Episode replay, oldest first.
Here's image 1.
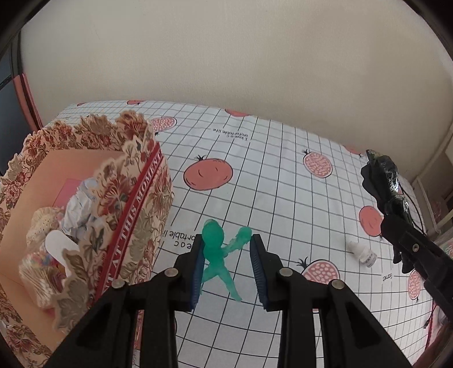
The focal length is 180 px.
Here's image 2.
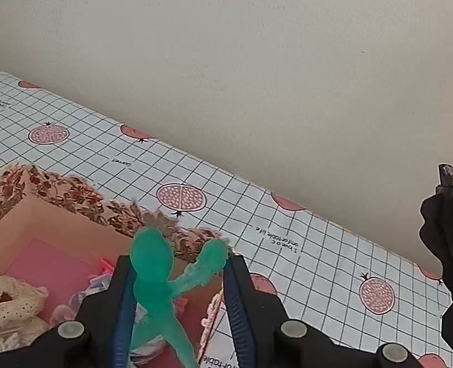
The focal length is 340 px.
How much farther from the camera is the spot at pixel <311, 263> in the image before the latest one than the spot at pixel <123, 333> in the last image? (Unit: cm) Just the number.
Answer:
9.7
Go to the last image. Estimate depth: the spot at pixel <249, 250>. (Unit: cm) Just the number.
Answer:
45.2
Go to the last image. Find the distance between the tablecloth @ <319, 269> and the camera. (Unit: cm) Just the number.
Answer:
45.9
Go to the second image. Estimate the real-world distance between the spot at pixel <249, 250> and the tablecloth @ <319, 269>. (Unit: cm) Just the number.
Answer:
10.5
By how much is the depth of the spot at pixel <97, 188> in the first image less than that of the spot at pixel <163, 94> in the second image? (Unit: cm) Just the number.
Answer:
53.8
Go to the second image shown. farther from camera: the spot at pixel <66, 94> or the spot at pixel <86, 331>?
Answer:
spot at pixel <66, 94>
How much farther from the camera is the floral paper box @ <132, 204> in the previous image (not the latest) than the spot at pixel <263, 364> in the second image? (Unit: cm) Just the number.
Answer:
4.5
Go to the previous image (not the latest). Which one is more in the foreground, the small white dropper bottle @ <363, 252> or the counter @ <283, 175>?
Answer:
small white dropper bottle
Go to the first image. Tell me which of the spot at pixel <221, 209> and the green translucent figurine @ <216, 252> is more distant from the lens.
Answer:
spot at pixel <221, 209>
